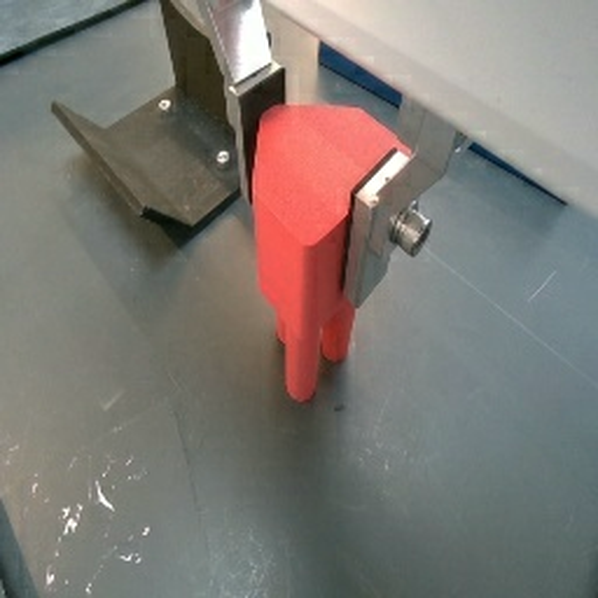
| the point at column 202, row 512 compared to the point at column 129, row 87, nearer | the point at column 202, row 512 |
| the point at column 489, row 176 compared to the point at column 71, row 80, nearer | the point at column 489, row 176 |
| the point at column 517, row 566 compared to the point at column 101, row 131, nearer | the point at column 517, row 566 |
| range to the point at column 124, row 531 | 16.4 centimetres |
